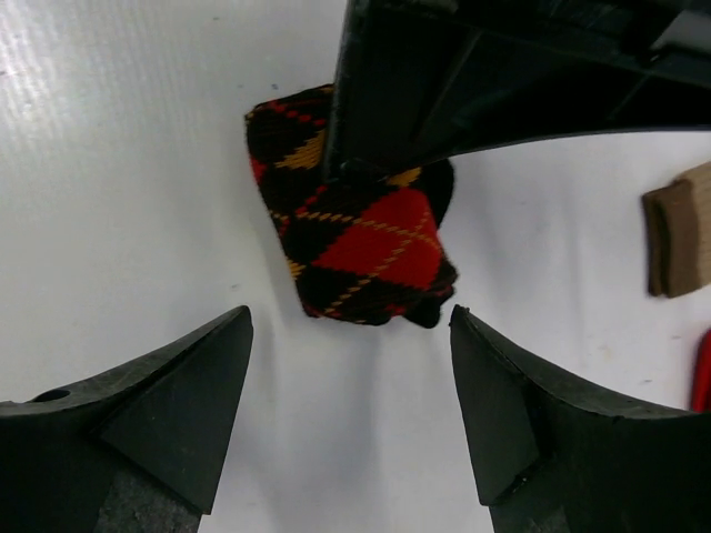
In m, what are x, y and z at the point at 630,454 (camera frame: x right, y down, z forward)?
(0.031, 0.022, 0.050)

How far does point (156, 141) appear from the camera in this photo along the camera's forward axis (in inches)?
6.29

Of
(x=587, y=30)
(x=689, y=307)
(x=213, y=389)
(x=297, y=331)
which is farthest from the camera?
(x=689, y=307)

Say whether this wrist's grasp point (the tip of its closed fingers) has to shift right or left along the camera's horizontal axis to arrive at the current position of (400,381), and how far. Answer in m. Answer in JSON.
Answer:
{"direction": "right", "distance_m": 0.023}

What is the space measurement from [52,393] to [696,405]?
1.207ft

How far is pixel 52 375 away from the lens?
15.9cm

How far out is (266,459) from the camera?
194 millimetres

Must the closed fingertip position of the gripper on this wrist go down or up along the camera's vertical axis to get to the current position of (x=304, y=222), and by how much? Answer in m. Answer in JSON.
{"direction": "up", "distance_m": 0.032}

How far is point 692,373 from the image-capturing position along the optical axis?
0.30 meters

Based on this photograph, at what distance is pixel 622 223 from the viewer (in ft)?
0.83

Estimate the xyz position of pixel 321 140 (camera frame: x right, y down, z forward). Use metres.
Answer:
(-0.013, -0.039, 0.136)

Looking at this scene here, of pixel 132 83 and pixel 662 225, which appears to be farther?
pixel 662 225

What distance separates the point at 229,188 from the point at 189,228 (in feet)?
0.07

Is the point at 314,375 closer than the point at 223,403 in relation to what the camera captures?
No

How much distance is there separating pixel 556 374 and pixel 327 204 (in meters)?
0.09

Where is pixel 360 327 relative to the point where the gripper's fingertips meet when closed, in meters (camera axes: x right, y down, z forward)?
(0.003, 0.010, 0.052)

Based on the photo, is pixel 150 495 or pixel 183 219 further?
pixel 183 219

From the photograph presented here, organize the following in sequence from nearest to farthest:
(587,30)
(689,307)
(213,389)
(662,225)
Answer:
(587,30) → (213,389) → (662,225) → (689,307)

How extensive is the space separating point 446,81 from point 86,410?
94 millimetres

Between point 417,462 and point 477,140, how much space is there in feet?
0.57

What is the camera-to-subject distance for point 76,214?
0.506 ft

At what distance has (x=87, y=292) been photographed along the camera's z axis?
0.16m

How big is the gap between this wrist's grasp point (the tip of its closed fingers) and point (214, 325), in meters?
0.04

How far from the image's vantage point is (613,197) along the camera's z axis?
24.7cm

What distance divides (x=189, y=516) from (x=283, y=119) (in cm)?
11.1

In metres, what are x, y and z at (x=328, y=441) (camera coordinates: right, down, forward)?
(-0.017, 0.083, 0.204)

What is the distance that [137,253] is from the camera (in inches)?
6.43
